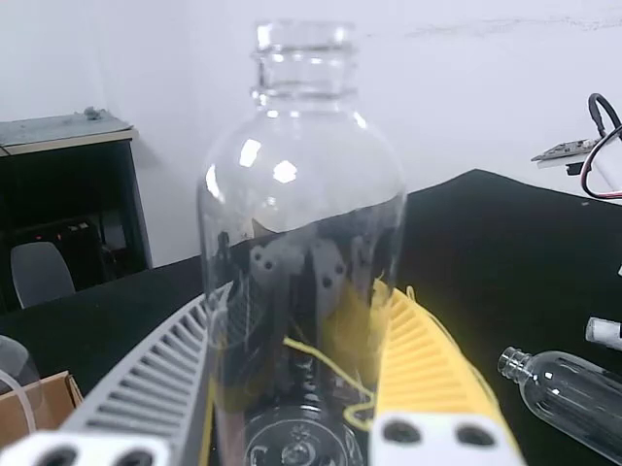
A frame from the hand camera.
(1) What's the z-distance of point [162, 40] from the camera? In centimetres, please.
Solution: 101.0 cm
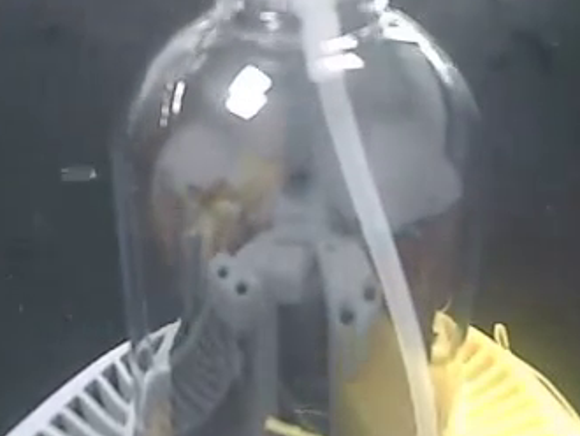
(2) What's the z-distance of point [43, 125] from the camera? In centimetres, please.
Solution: 29.9 cm
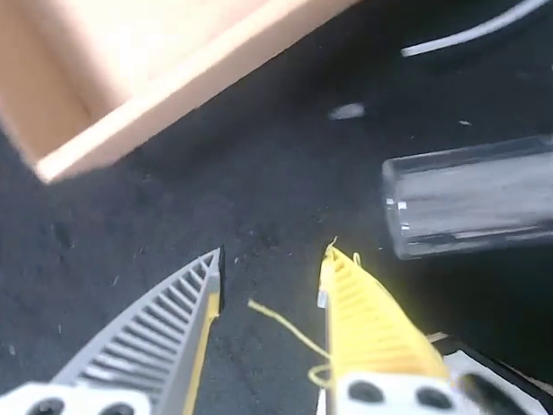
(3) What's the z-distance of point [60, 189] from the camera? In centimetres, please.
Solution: 22.1 cm
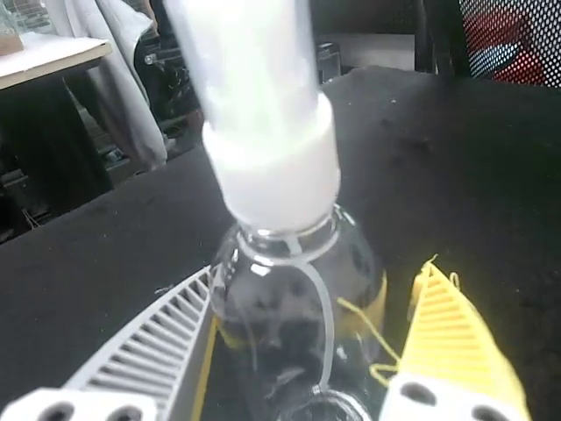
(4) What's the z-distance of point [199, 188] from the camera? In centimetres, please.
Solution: 33.7 cm
